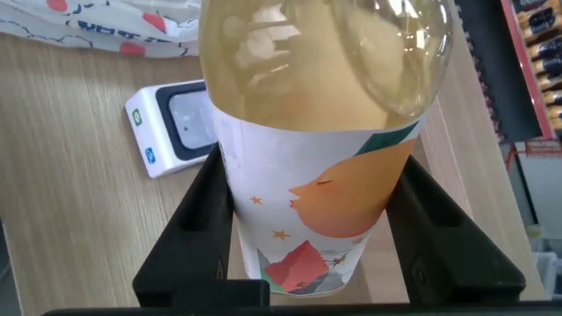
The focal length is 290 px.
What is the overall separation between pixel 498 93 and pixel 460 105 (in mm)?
1824

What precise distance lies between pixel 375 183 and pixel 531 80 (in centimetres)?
188.0

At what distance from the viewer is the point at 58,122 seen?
274 millimetres

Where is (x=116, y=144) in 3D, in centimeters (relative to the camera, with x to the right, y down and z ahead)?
(-17.4, -1.4, 30.4)

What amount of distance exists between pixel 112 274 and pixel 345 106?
11.90 inches

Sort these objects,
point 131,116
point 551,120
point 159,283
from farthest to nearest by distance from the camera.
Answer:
point 551,120 → point 131,116 → point 159,283

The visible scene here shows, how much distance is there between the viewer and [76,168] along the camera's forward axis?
0.28 m

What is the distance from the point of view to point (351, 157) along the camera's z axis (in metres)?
0.07

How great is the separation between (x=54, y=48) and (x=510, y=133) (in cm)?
208.1

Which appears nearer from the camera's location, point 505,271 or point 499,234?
point 505,271

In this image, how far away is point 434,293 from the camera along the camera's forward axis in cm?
7.3

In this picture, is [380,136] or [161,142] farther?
[161,142]

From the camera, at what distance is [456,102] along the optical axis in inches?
10.27

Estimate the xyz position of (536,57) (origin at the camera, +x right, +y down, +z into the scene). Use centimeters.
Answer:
(128.4, -49.9, 141.3)

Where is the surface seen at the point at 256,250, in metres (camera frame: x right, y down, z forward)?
(-0.009, 0.036, 0.110)

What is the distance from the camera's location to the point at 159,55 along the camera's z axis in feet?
1.17

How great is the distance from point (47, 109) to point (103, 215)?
11.4cm

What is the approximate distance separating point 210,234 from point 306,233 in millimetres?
32

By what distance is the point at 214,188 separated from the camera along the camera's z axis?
0.09m

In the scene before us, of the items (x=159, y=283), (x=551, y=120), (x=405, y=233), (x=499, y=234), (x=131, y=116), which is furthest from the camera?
(x=551, y=120)

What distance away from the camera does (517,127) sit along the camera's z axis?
160.6cm

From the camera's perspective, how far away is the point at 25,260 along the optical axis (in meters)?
0.24
